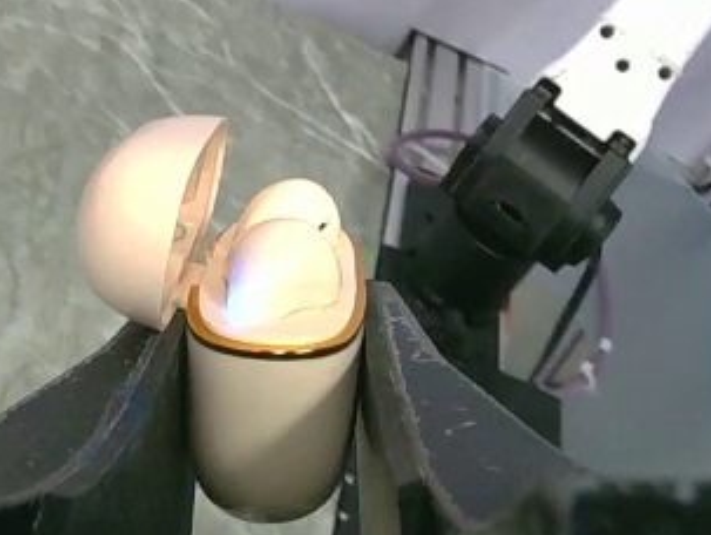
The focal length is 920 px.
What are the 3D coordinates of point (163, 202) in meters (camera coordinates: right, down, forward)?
(-0.023, -0.008, 0.107)

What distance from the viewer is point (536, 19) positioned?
75.6 cm

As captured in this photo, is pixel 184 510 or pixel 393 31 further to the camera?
pixel 393 31

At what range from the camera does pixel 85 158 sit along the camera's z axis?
0.52 m

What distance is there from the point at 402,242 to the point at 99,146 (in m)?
0.20

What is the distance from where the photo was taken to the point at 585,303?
63.4cm

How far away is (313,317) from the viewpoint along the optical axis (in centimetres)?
11.1

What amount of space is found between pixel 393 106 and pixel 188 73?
0.16 m

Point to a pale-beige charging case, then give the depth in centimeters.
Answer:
[273, 409], 10.9 centimeters

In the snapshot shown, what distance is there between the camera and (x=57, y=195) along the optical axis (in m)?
0.50

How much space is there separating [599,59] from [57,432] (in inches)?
16.39

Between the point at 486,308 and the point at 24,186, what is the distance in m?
0.27

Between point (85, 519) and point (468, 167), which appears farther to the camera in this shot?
point (468, 167)

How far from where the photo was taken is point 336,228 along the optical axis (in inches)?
4.77

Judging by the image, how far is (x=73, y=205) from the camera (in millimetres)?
497

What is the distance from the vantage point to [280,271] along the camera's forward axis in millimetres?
112

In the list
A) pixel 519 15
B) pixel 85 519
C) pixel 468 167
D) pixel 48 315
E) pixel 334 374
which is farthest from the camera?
pixel 519 15

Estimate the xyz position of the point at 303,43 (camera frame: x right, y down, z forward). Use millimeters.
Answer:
(-40, -175, 702)
